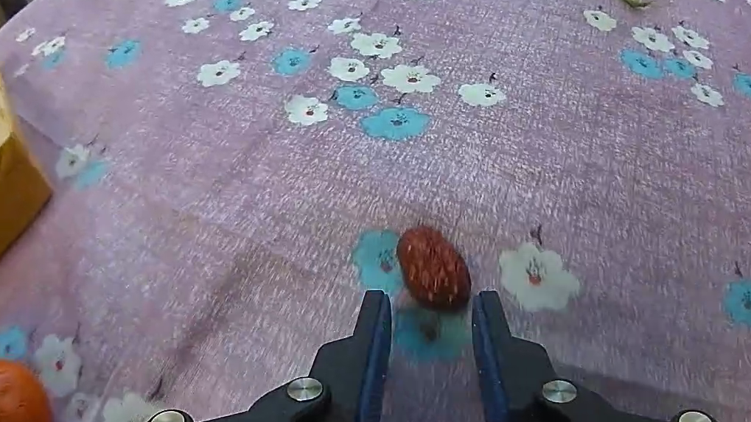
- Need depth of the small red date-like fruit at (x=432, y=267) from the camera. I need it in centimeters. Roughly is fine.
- about 13 cm
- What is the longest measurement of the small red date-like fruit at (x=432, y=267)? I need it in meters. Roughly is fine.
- about 0.03 m
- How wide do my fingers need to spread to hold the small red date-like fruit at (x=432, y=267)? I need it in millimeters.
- about 20 mm
